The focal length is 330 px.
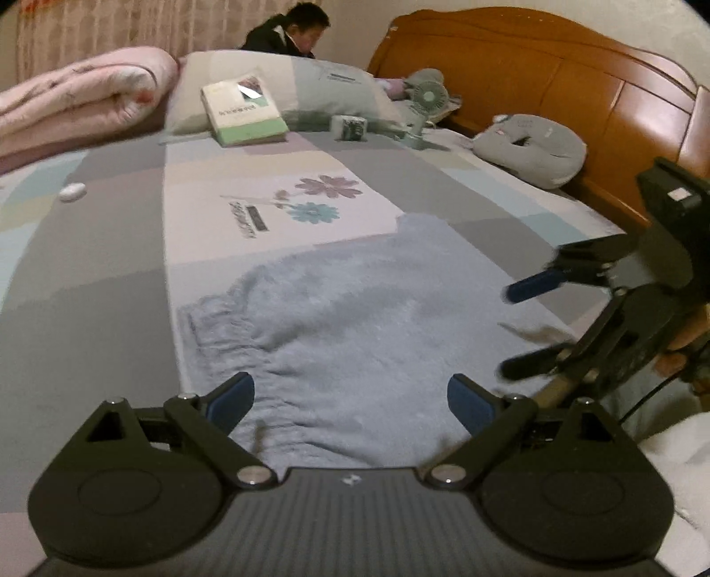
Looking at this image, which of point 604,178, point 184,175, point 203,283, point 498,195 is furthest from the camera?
point 604,178

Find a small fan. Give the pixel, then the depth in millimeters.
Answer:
(428, 101), 770 millimeters

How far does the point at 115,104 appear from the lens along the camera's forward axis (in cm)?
62.0

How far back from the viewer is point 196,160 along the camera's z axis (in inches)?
22.49

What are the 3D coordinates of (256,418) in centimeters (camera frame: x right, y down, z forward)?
(-5.2, 6.6, 16.8)

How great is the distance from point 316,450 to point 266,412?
35 mm

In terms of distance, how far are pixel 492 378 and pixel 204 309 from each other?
9.29 inches

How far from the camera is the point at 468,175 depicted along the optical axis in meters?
0.723

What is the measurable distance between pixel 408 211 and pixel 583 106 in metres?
0.842

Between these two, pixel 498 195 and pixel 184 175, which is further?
pixel 498 195

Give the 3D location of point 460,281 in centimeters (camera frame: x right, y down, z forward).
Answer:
(12.3, -1.9, 35.7)

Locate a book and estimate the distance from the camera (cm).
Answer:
[242,110], 68.5 cm

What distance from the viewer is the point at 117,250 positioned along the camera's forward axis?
1.046 ft

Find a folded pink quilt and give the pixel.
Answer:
(76, 101)

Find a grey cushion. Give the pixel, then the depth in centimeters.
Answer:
(532, 148), 81.0 centimeters

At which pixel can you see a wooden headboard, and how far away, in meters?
[555,76], 0.781 meters

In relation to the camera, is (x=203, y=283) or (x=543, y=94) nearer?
(x=203, y=283)

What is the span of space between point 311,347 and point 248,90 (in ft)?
2.569

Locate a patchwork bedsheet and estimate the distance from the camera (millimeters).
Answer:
[110,288], 272 millimeters

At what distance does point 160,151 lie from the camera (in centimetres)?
60.7

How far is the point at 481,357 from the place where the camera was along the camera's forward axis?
0.274 m

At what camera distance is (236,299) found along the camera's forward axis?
23.2cm

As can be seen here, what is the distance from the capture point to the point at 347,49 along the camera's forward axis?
2.045 meters
